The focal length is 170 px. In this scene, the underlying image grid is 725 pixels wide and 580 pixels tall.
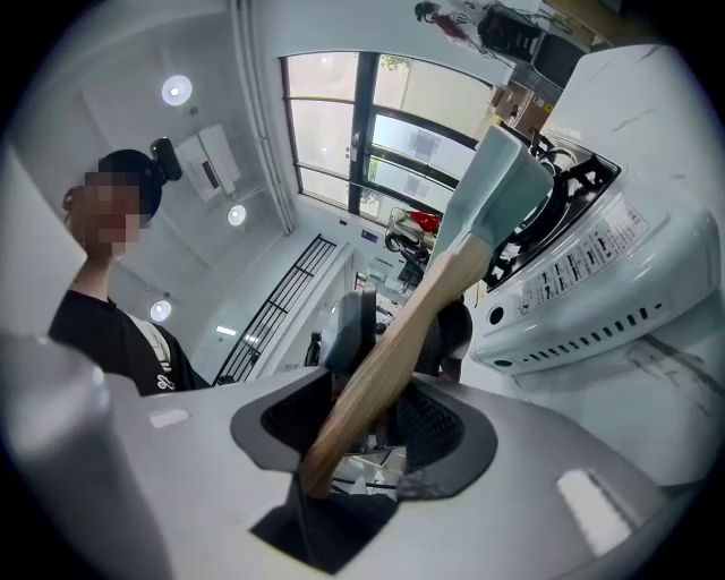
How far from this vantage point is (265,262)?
4998mm

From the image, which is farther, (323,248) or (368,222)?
(323,248)

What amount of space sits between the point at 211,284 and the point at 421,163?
6.520m

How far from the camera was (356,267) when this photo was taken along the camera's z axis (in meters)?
6.149

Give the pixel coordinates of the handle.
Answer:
(385, 351)

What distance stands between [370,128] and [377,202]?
5.336 feet

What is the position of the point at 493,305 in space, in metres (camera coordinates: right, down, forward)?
(0.160, 0.023, 0.182)

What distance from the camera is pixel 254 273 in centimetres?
484.1

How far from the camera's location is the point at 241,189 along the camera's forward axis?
3806mm

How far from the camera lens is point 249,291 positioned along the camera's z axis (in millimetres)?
4669

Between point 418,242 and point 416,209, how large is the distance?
0.764m

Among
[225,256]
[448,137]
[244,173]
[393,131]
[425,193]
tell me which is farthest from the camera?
[225,256]

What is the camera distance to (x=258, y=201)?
181.52 inches

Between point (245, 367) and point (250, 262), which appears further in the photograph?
point (250, 262)

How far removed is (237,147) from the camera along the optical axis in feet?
9.812

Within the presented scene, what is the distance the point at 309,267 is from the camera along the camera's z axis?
16.382 feet

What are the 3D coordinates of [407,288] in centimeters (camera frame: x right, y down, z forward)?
(113.9, 3.7, 447.8)

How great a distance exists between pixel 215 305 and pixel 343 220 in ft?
15.463
